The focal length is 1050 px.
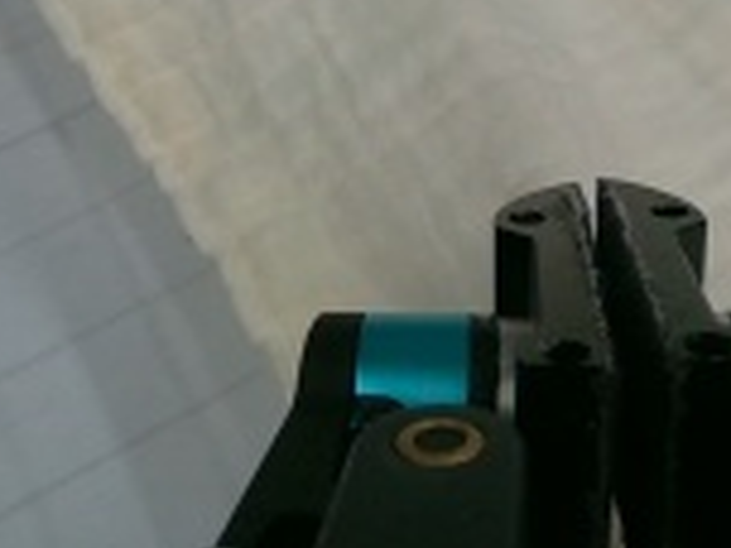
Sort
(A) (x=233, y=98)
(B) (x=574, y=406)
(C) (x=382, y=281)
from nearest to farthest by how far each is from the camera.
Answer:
1. (B) (x=574, y=406)
2. (C) (x=382, y=281)
3. (A) (x=233, y=98)

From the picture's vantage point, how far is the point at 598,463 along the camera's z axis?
0.08m

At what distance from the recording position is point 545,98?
0.17 m

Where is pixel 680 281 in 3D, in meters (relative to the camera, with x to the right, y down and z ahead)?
(0.027, 0.001, 0.086)

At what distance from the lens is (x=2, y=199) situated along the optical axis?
0.568 feet

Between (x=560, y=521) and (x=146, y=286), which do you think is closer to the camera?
(x=560, y=521)

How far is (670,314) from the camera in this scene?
81 mm

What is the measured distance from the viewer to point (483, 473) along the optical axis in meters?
0.07

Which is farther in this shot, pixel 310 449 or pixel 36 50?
pixel 36 50

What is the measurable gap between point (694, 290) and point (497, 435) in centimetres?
2.5

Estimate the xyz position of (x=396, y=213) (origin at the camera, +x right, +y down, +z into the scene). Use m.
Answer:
(0.005, -0.009, 0.162)

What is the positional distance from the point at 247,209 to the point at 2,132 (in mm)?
46

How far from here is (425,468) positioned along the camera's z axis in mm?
68

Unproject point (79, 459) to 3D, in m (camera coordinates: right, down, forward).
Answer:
(-0.039, 0.025, 0.151)

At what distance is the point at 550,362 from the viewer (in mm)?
76

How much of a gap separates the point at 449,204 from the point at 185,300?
42 millimetres

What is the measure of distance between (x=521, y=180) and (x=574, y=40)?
2.9 centimetres

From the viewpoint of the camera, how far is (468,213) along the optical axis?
0.524 ft

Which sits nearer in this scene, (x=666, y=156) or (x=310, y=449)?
(x=310, y=449)

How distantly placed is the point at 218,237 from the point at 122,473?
0.124 feet

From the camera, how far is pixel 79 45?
187 millimetres

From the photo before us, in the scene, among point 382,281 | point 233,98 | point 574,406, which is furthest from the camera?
point 233,98
